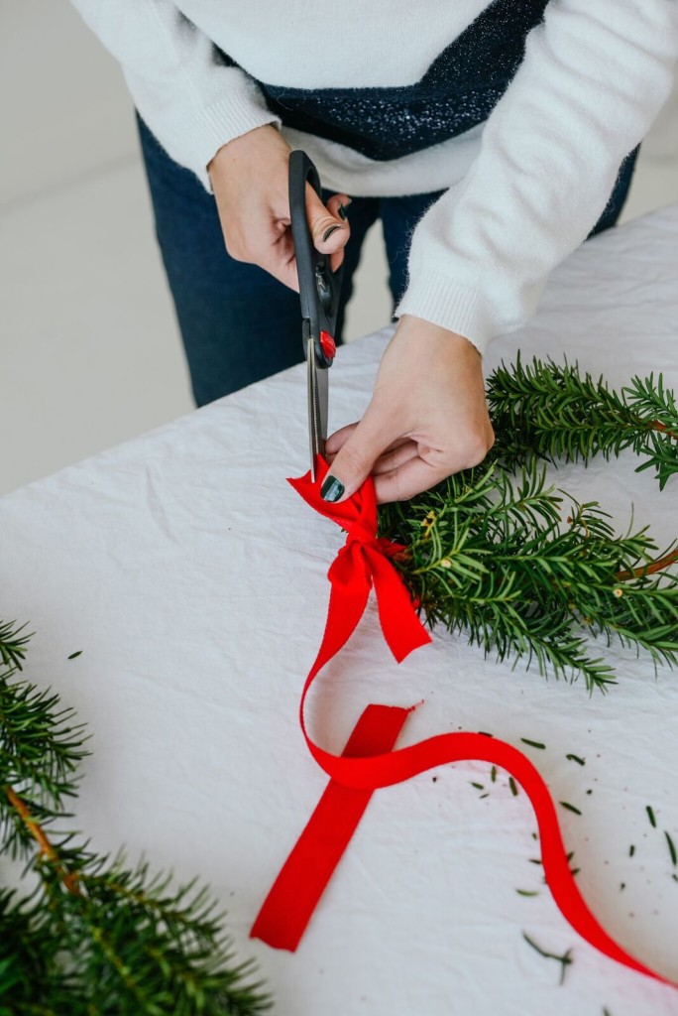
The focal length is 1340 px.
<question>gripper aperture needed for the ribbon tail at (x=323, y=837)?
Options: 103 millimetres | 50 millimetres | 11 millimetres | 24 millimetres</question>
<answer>24 millimetres</answer>
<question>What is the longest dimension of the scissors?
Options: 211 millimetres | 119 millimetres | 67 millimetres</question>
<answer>211 millimetres</answer>
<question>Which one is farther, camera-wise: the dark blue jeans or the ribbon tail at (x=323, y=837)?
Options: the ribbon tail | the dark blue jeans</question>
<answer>the dark blue jeans</answer>
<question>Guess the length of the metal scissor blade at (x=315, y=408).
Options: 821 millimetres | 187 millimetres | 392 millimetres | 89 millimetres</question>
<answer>89 millimetres</answer>
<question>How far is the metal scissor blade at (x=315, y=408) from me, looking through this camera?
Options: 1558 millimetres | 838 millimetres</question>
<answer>838 millimetres</answer>
